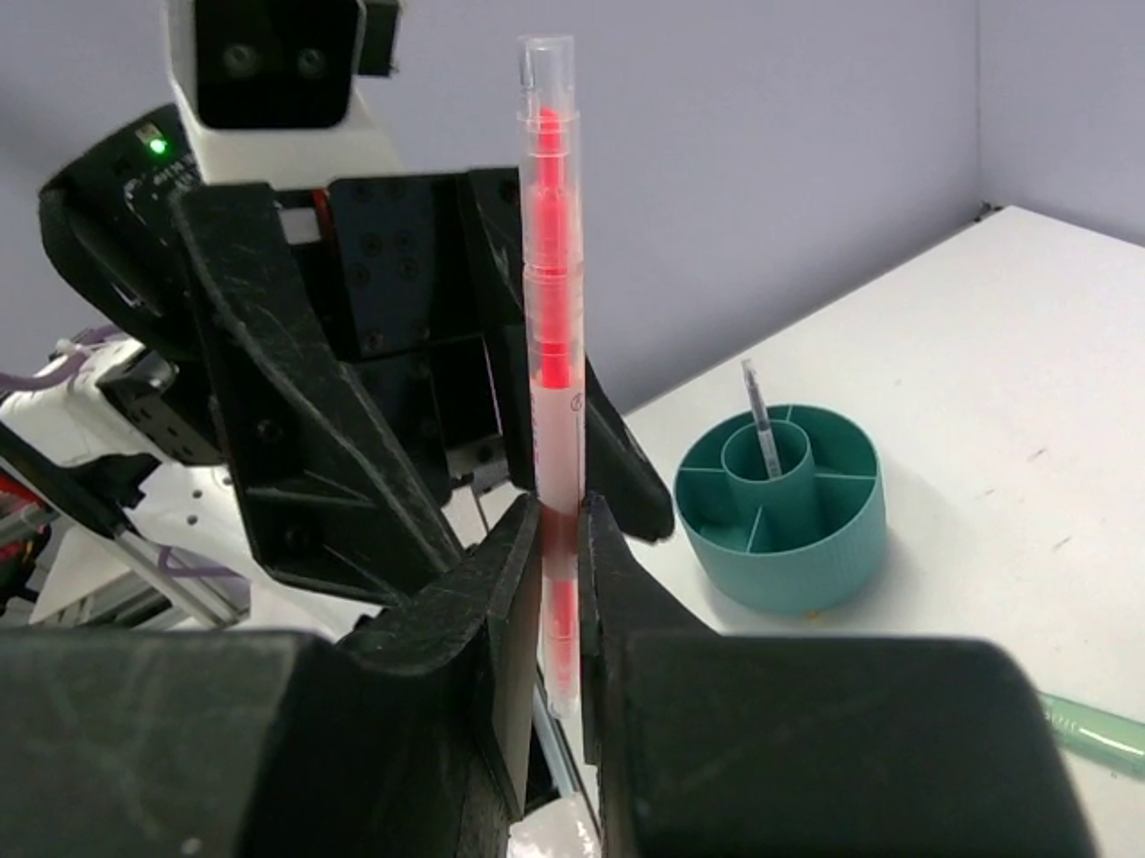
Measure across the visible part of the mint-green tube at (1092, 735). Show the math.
Real size ≈ 2.9 cm
Edge pixels: (1085, 757), (1100, 711)
Size in the image = √((1100 − 1085)² + (757 − 711)²) = 48 px
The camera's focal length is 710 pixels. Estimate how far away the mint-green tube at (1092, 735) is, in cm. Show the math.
Distance = focal length × real size / size in the image = 710 × 2.9 / 48 = 42.9 cm
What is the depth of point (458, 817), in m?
0.062
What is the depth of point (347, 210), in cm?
19.2
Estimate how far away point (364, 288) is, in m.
0.197
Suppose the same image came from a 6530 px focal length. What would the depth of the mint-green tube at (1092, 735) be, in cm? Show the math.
Distance = focal length × real size / size in the image = 6530 × 2.9 / 48 = 394.5 cm
